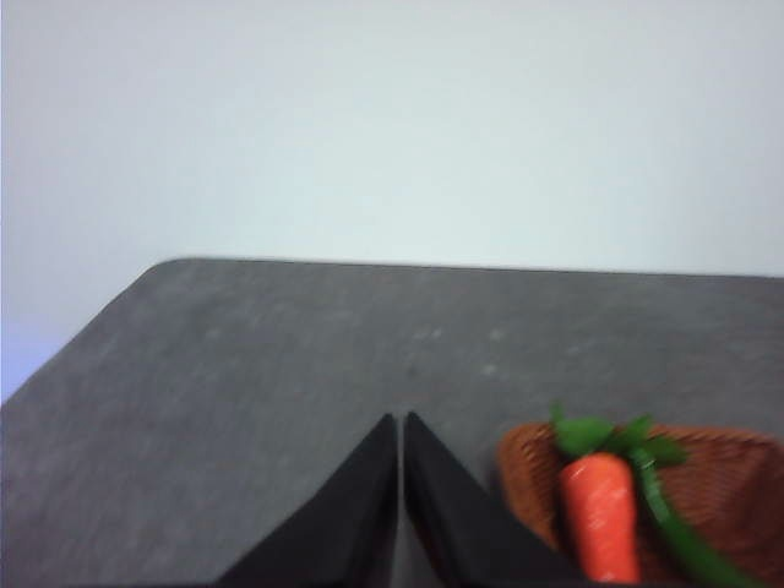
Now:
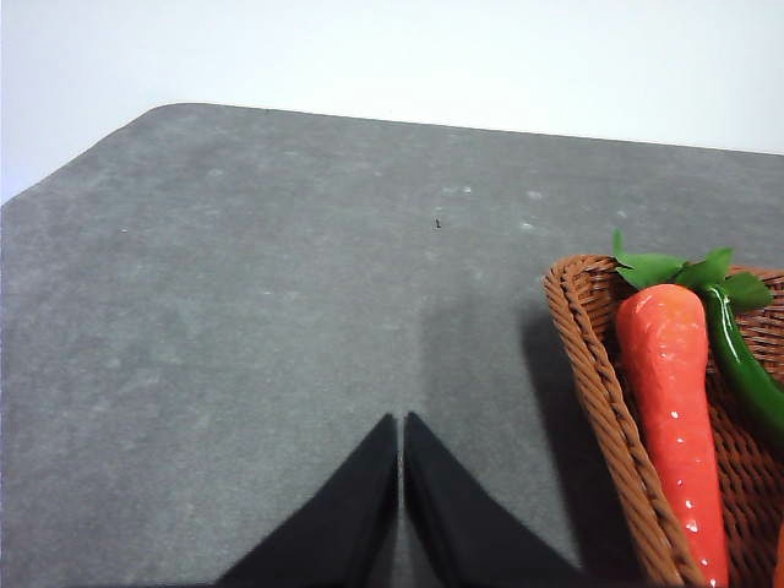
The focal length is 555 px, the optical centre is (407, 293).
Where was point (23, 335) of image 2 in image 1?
[52, 520]
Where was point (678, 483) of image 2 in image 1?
out of view
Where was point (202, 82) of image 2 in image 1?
[198, 240]
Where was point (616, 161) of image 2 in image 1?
[568, 293]
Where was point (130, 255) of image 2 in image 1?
[140, 429]
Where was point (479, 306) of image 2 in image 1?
hidden
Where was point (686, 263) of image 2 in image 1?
[615, 428]
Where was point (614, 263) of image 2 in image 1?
[556, 430]
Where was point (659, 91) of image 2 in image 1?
[600, 229]
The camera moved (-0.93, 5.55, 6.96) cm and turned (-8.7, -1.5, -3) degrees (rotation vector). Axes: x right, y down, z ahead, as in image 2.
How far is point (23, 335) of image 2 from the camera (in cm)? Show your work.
Match in image 1: (52, 520)
Lens distortion: small
Corrected for the turn = (52, 520) rotated by (8.7, 1.5, 3) degrees = (79, 407)
Shift in y = 407 - 335 = 72 px
Pixels from centre = 407 - 293 = 114 px
Depth = (focal length * move down - pixels from centre * move ahead) / shift = (555 * 5.55 - 114 * 6.96) / 72 = (3080.25 - 793.44) / 72 = 2286.81 / 72 = 31.8 cm
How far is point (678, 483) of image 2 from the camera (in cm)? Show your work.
Match in image 1: out of view, so can't triangulate
Depth ≈ 22.1 cm
